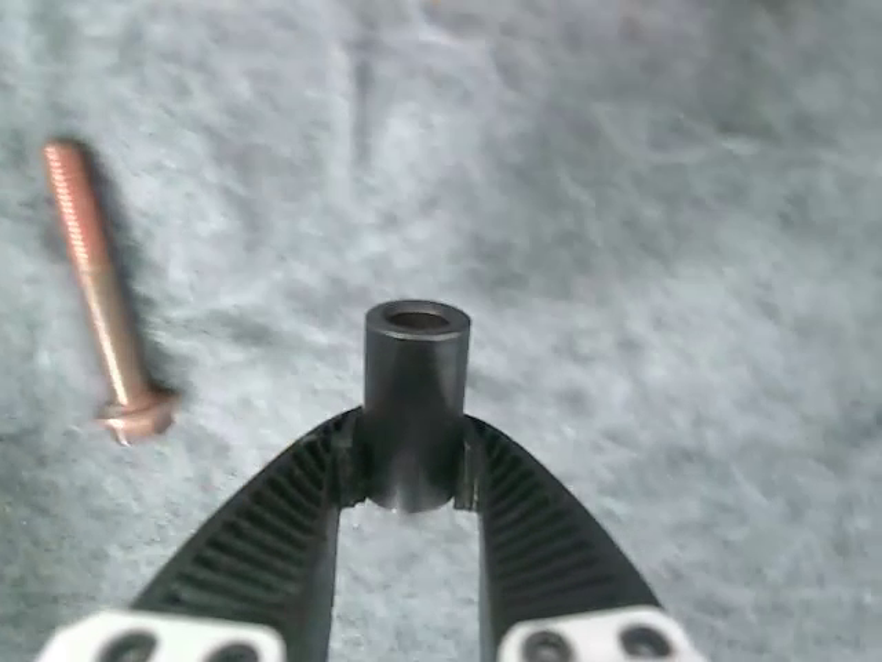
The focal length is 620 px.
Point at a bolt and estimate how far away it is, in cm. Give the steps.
Location: (97, 290)
Edge pixels: (42, 150), (149, 435)
Span in the image = √((149 - 42)² + (435 - 150)²) = 304 px
Actual span ≈ 7.9 cm
Distance = focal length · actual span / span in the image = 620 · 7.9 / 304 = 16.1 cm
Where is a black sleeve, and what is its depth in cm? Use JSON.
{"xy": [416, 393], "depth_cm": 10.7}
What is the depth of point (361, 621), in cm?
20.0
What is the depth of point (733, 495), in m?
0.178
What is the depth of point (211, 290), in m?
0.163
